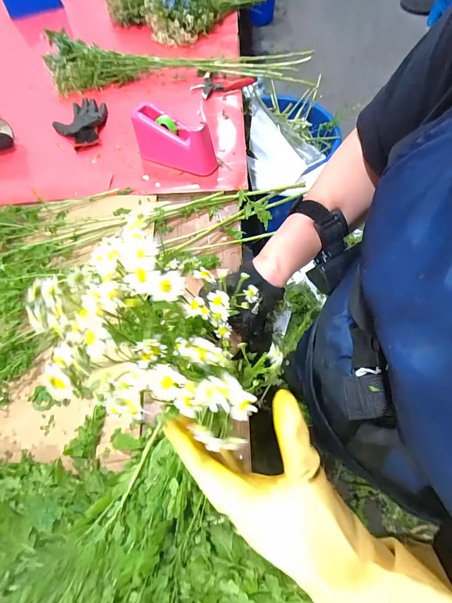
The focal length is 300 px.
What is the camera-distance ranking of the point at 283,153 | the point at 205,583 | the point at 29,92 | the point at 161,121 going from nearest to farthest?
the point at 205,583 < the point at 161,121 < the point at 283,153 < the point at 29,92

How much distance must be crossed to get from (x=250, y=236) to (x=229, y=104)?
1.604ft

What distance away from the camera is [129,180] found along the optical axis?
72.3 cm

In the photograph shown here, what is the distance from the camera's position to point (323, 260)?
35.8 centimetres

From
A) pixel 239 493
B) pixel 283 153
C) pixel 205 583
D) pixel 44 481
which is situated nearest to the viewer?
pixel 239 493

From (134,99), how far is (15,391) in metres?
0.868

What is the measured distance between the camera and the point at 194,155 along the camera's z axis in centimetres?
68.4

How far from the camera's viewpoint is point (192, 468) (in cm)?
26.2

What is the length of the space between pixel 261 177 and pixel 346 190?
772 millimetres

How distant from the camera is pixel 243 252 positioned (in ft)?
2.063

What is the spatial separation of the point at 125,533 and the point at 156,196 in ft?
2.011

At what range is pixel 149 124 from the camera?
0.673 metres

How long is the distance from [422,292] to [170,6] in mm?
1336

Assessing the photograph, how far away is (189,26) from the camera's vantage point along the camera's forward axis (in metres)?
1.009

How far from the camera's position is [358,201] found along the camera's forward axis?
1.042 ft

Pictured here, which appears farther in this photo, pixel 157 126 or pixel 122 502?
pixel 157 126

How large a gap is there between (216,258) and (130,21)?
3.832 feet

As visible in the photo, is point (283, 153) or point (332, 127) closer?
point (283, 153)

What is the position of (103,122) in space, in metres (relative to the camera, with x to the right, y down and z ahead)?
(-0.342, -0.503, 0.835)

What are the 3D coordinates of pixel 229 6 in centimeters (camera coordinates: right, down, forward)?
(1.6, -121.6, 118.1)

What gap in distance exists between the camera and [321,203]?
1.073ft

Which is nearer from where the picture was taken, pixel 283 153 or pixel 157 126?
pixel 157 126

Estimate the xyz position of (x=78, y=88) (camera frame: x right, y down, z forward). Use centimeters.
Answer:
(-44.4, -64.6, 90.1)
